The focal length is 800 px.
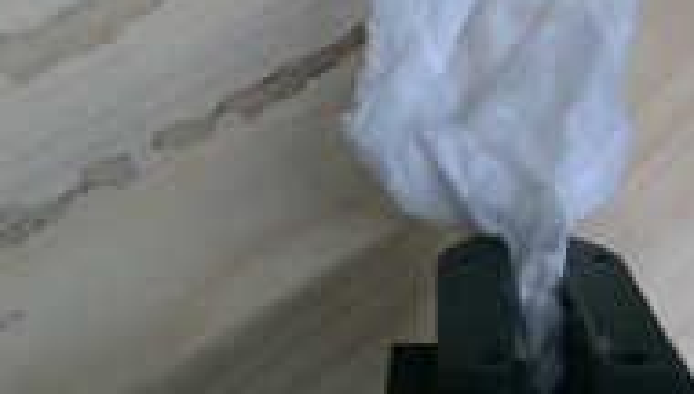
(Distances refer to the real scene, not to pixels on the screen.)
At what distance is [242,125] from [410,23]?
0.141 feet

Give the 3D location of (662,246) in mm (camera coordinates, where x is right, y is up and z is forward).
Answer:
(57, -9, 136)

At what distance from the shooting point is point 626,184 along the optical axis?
13.8 cm

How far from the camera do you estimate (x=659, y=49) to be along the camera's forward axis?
0.15 meters

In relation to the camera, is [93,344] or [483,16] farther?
[93,344]

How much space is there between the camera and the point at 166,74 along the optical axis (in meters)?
0.13

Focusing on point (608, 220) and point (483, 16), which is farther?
point (608, 220)

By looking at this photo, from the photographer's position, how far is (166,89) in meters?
0.13

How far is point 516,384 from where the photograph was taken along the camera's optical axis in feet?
0.25

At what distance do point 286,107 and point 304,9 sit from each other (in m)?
0.02

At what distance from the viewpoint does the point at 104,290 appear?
12.2cm

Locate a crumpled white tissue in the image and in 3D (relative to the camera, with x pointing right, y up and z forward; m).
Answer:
(502, 49), at (0.019, 0.018, 0.096)

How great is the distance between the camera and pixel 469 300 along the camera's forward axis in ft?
0.28

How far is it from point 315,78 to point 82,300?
51 mm

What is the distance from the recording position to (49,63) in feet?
0.43

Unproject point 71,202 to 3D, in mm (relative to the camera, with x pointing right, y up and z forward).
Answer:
(-41, -1, 126)

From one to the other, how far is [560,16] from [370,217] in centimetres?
4.9
